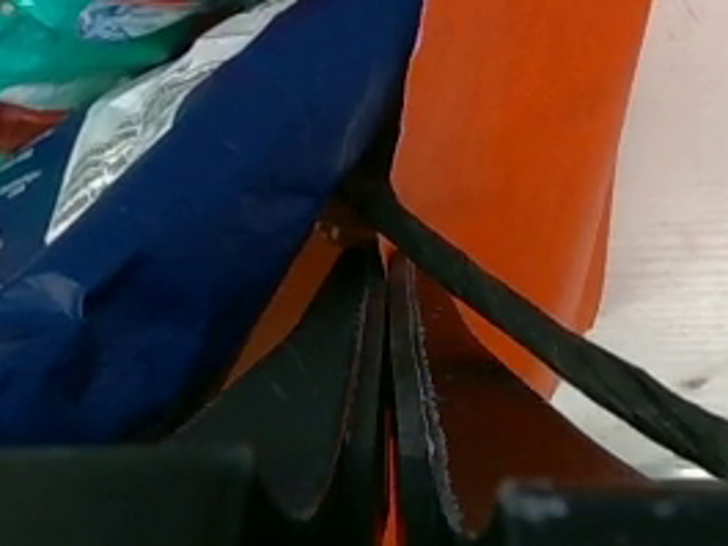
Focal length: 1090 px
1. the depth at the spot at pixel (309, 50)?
4.6 inches
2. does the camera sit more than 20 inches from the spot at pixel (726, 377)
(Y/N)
N
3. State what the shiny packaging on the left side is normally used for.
Holding and protecting a product, such as food
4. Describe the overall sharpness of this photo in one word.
Blurry
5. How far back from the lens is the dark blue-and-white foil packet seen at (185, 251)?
4.3 inches
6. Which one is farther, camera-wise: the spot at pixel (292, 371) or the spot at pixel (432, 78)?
the spot at pixel (432, 78)
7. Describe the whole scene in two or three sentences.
A close-up view shows dark gripper fingers at the bottom, near an orange bag-like object with a black cord or handle. A shiny dark blue packet with a white printed panel fills much of the left side, with green and red packaging behind it. A pale, wood-like surface is visible on the right.
